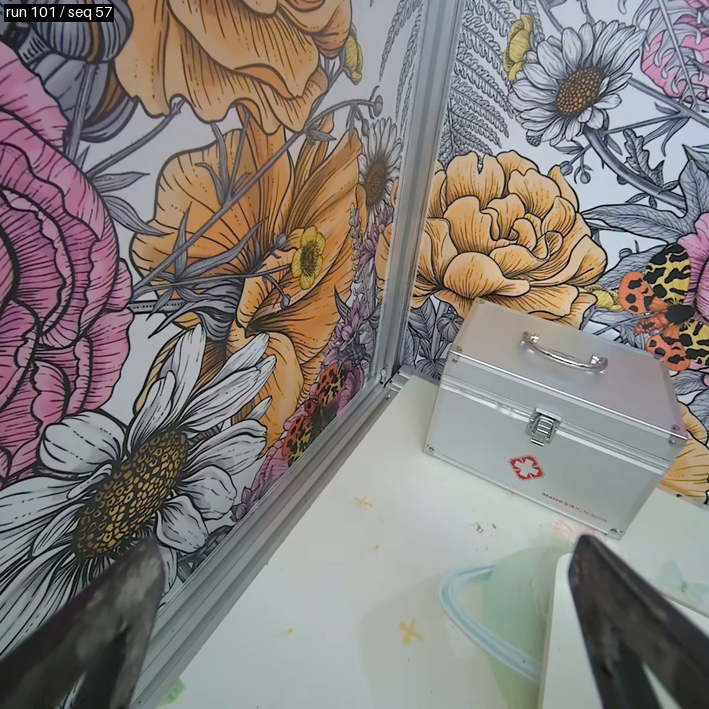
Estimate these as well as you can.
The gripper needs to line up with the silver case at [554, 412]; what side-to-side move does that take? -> Right 0.203 meters
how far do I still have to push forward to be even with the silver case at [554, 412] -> 0.309 meters
